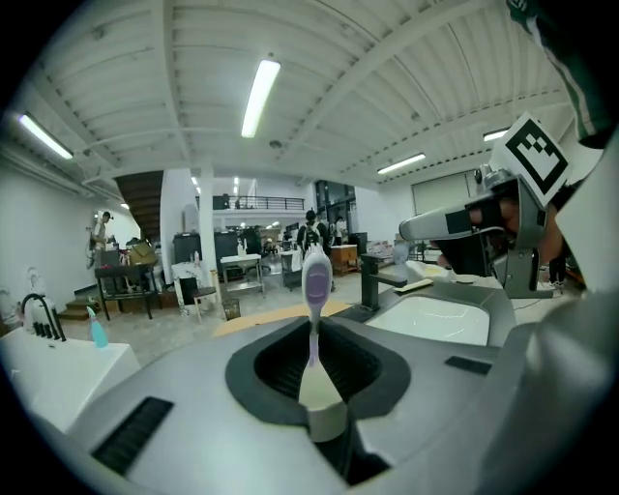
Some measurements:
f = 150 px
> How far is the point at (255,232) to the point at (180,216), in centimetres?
Looks like 197.6 cm.
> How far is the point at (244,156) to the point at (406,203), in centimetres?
Looks like 480.3 cm.
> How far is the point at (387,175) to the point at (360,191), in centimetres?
Looks like 118.8 cm.
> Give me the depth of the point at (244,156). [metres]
I'd estimate 2.592 m.
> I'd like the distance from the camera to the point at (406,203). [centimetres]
Depth: 418.1 cm.
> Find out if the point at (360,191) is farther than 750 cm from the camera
No.
